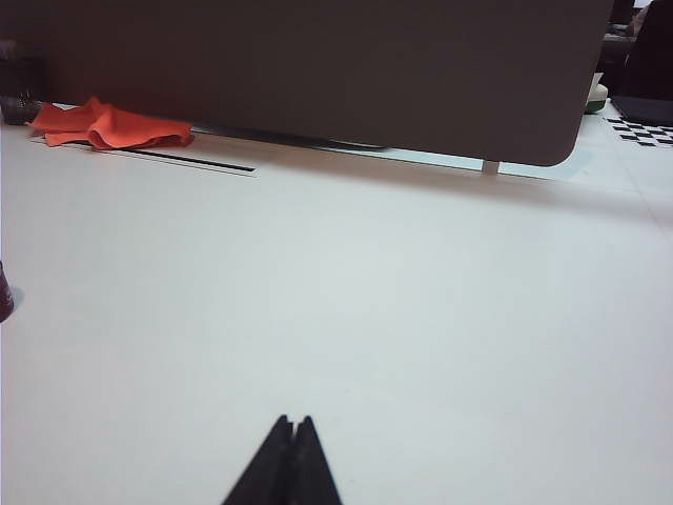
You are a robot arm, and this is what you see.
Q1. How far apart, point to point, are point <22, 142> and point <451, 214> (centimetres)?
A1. approximately 66.6cm

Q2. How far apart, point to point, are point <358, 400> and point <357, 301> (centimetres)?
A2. approximately 11.3cm

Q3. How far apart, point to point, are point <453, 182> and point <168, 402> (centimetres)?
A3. approximately 50.5cm

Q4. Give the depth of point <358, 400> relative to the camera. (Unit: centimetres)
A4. approximately 31.5cm

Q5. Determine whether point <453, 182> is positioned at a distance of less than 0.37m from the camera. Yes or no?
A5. no

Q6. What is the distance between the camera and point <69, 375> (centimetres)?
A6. approximately 32.3cm

